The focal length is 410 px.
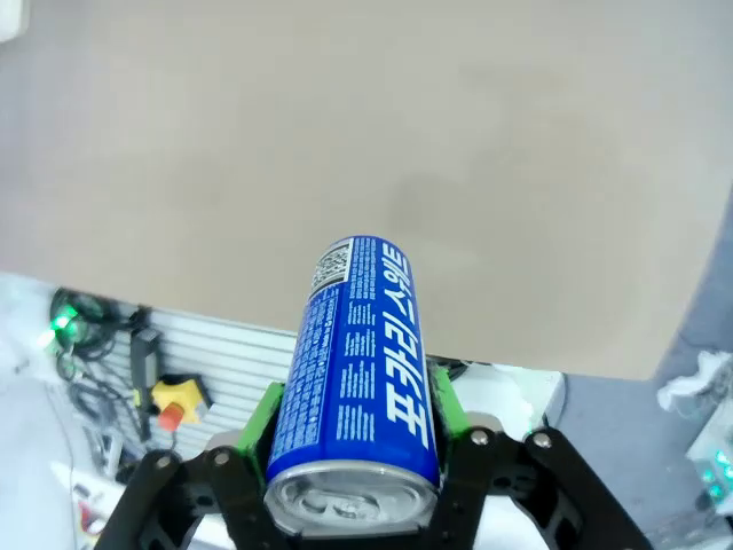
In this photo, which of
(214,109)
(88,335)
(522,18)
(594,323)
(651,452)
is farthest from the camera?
(651,452)

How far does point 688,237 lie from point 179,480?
0.468 metres

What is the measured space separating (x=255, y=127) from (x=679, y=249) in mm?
440

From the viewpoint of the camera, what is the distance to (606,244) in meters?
0.354

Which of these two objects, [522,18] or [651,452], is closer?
[522,18]

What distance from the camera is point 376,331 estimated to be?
0.441ft

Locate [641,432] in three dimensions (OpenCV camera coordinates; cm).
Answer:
(141.7, 76.0, 167.8)

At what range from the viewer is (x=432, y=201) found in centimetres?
35.7

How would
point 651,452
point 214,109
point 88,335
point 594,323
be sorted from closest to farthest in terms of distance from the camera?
point 214,109
point 594,323
point 88,335
point 651,452

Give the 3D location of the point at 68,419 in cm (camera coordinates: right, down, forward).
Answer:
(-80.8, 36.8, 86.7)

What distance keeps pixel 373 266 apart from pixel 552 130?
0.250 m

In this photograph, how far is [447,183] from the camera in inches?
13.69

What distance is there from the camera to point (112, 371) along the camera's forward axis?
672mm

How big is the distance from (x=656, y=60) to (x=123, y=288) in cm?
62.0

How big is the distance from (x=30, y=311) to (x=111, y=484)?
0.464 metres

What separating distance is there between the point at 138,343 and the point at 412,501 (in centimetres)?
65.2

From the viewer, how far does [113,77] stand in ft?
1.055

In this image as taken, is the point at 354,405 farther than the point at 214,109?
No

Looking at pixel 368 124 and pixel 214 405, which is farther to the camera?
pixel 214 405

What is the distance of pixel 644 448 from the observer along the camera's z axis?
1730 mm

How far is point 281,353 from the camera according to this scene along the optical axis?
0.636 meters

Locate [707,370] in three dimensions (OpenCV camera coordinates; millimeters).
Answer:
(1571, 397, 1392)

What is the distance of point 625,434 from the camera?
169.1cm
